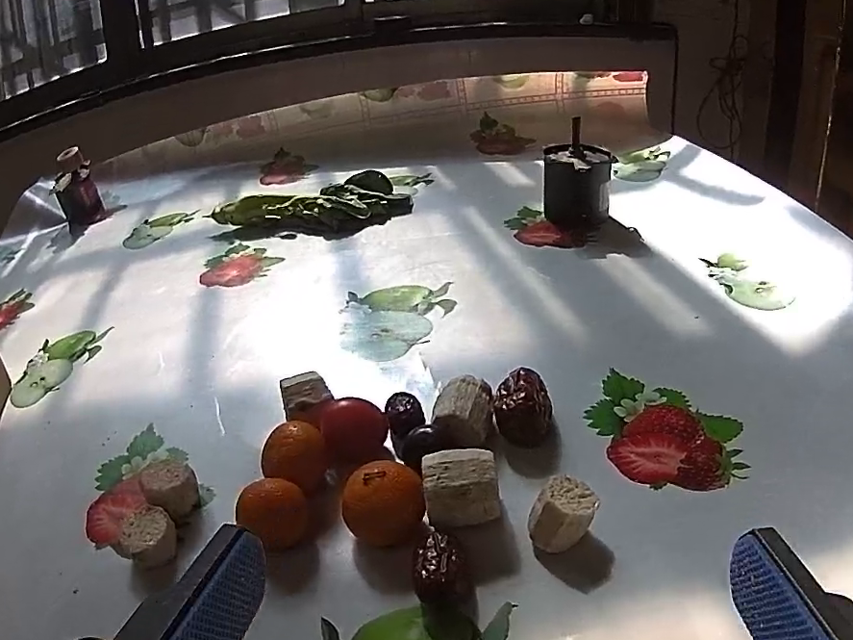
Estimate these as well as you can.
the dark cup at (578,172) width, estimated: 5.4 cm.
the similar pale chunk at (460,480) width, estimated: 2.8 cm.
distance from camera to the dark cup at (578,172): 45.9 cm.
